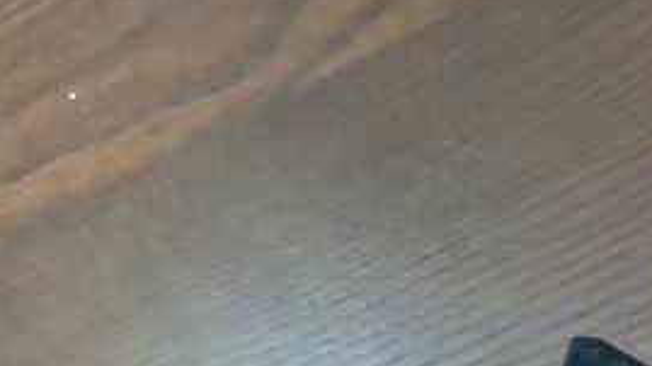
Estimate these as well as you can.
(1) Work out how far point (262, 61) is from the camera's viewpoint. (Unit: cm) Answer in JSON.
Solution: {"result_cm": 29.9}
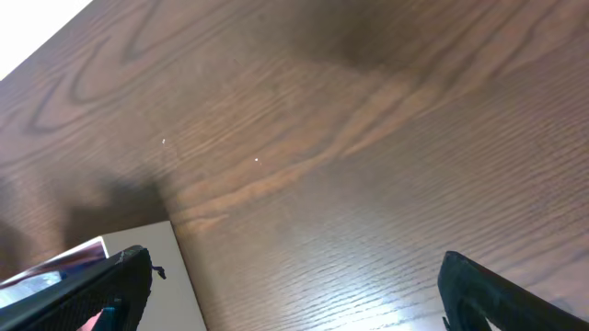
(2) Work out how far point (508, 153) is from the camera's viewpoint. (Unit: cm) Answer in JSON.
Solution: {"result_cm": 25.2}
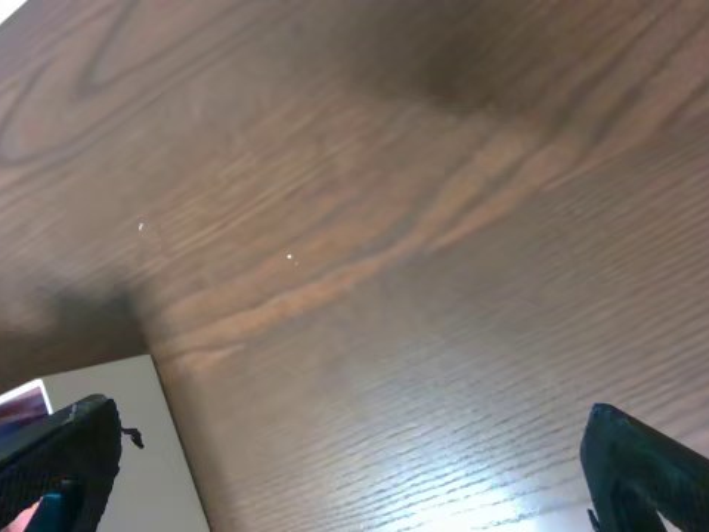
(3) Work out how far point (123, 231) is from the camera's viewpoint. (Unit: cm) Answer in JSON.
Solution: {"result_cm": 36.4}
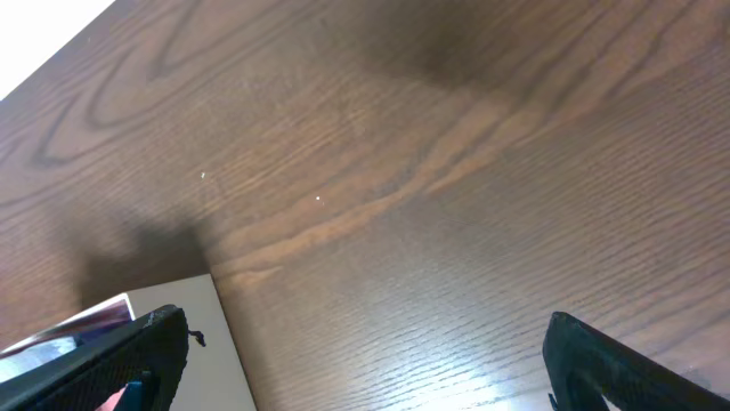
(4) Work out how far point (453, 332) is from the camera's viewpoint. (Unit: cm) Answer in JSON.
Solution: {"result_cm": 28.5}
